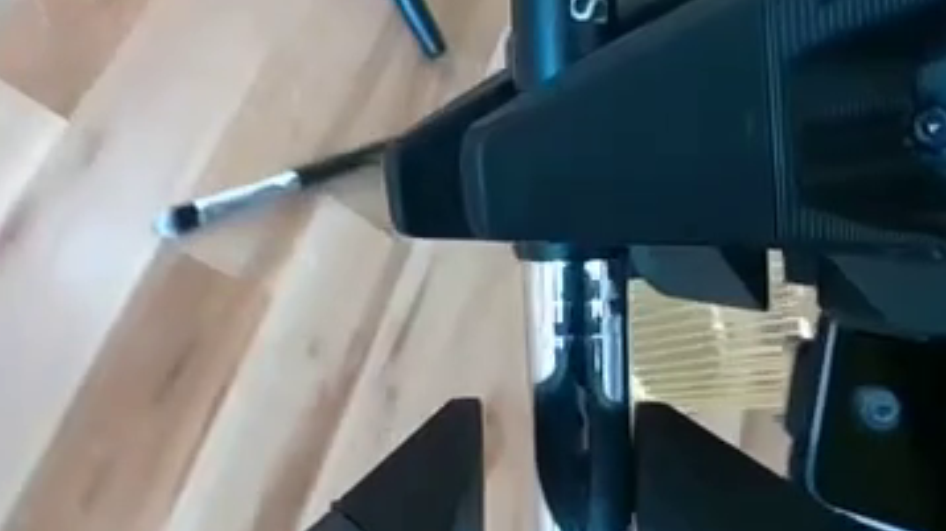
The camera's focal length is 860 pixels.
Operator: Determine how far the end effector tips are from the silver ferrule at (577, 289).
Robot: It's 1.0 in.
